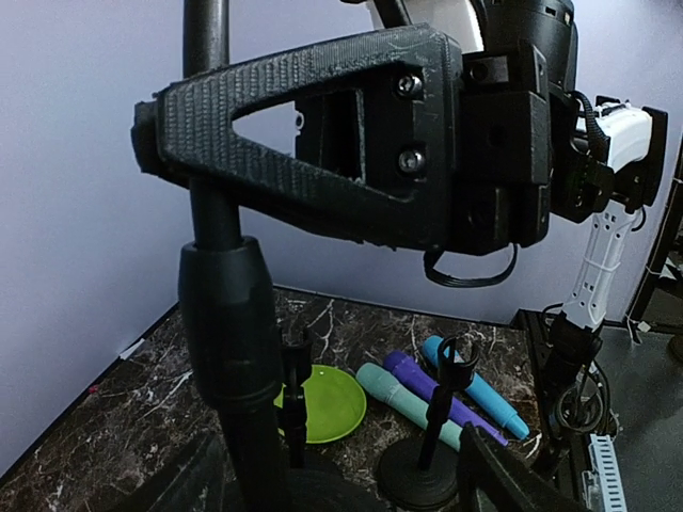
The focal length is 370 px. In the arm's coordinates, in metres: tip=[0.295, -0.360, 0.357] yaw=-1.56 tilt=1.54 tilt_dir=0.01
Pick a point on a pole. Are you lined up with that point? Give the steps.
Pole: at (229, 321)
Where the gripper would land, going straight down: below the image
Gap right in the image ≈ -0.027 m
Gap up in the image ≈ 0.008 m
Image right, in the arm's axes = (cos(yaw), sin(yaw)) = (cos(-1.56), sin(-1.56)) = (0.011, -1.000)
Image up, in the arm's axes = (-sin(yaw), cos(yaw)) = (1.000, 0.011)
Move = gap right × image right + gap up × image up = -0.027 × (0.011, -1.000) + 0.008 × (1.000, 0.011) = (0.008, 0.027) m
Goal = tip + move = (0.295, -0.360) + (0.008, 0.027) = (0.303, -0.333) m
Length of the move = √(0.008² + 0.027²) = 0.028 m
Lined up (within 0.02 m)? 0.028 ≥ 0.02, so no
